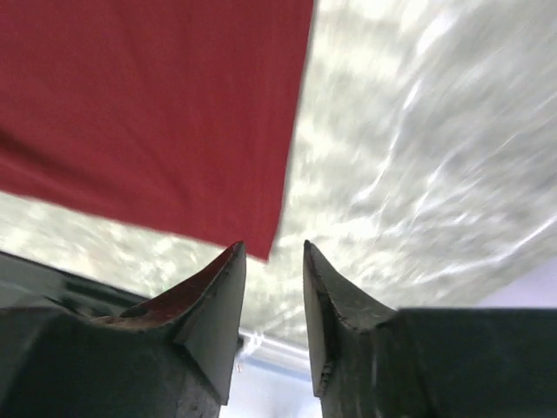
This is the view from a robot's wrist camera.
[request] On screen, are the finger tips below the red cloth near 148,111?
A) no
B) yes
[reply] B
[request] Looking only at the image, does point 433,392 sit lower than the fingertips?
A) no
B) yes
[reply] B
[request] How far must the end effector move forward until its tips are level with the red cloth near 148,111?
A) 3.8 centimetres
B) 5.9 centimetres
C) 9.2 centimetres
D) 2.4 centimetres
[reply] C
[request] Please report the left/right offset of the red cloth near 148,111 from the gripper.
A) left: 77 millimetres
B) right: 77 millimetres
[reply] A
